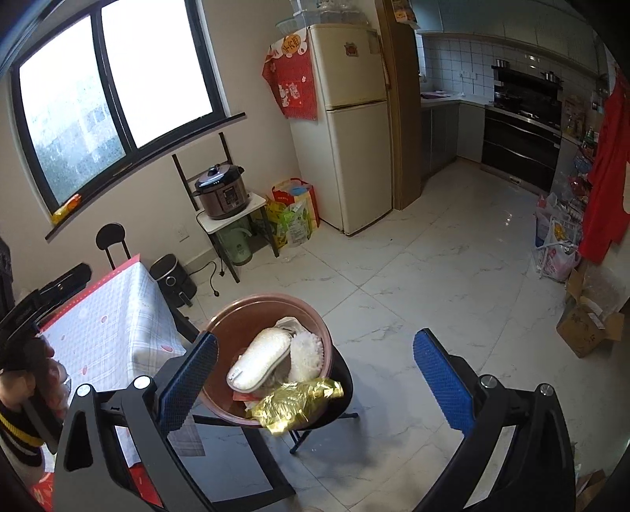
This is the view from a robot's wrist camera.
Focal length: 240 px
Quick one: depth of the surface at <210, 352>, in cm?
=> That's 9.9 centimetres.
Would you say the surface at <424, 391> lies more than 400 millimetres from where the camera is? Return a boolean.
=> True
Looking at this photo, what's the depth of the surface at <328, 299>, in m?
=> That's 1.313 metres.
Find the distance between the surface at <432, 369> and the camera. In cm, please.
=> About 8.6 centimetres.
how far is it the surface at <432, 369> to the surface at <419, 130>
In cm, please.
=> ~188.4 centimetres
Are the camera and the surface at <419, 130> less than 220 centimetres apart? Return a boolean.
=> True
